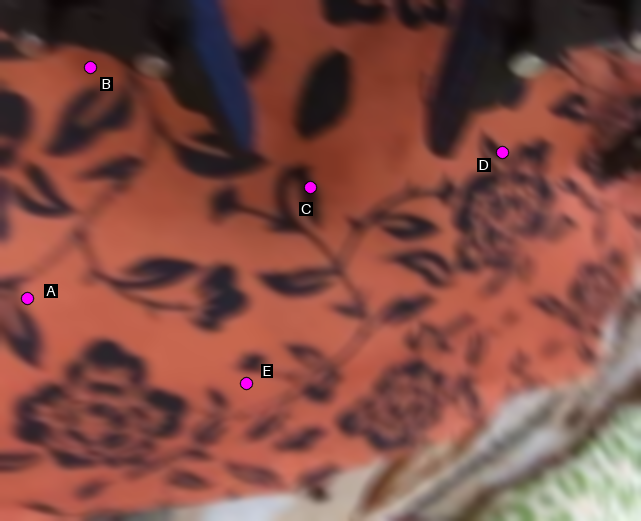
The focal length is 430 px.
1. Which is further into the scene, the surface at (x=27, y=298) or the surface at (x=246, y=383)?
the surface at (x=246, y=383)
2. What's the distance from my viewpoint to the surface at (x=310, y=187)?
around 6.0 inches
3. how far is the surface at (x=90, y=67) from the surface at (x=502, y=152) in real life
around 6.6 inches
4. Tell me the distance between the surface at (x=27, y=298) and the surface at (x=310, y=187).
around 4.4 inches
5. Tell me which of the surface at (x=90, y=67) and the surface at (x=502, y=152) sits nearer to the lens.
the surface at (x=90, y=67)
